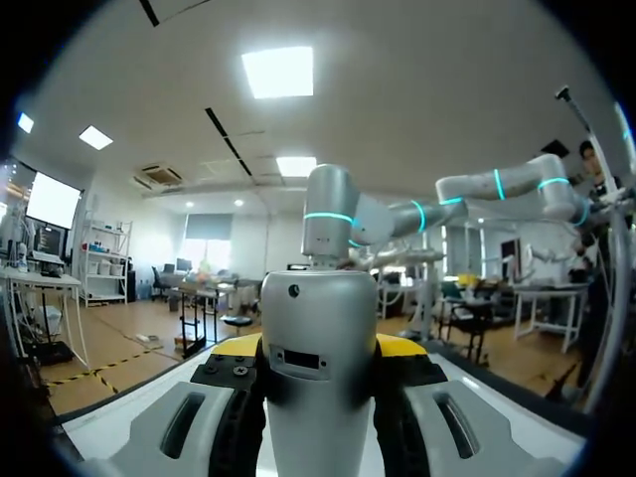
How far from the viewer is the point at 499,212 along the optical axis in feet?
12.332

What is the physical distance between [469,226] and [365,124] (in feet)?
12.660

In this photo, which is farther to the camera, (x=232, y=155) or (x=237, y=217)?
(x=237, y=217)

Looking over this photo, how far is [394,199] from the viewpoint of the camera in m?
4.005

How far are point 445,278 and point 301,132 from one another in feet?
16.373

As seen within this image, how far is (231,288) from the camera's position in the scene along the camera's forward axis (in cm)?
226.4

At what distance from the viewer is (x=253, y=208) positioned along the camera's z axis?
4875 millimetres

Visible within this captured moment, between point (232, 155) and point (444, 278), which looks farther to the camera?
point (444, 278)

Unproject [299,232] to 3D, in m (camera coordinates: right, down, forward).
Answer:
(-0.585, -0.348, 5.258)

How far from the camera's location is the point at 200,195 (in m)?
3.929

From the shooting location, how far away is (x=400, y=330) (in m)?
3.330

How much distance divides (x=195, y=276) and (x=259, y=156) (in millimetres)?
1971

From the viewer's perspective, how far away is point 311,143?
2562 millimetres

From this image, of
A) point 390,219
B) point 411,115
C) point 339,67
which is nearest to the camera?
point 390,219

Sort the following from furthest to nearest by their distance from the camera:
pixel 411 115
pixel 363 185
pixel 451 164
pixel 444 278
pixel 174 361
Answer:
pixel 444 278, pixel 363 185, pixel 451 164, pixel 411 115, pixel 174 361

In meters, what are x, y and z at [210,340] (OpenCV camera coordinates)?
(-1.453, 1.218, 2.241)

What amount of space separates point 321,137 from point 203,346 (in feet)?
9.707

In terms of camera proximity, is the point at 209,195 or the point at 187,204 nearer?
the point at 209,195

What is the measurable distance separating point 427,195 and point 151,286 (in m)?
6.929

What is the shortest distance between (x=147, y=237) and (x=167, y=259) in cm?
98.2

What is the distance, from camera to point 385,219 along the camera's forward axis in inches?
18.23

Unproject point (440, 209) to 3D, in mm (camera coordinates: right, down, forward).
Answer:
(363, -113, 571)

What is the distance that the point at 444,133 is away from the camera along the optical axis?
200.2 centimetres
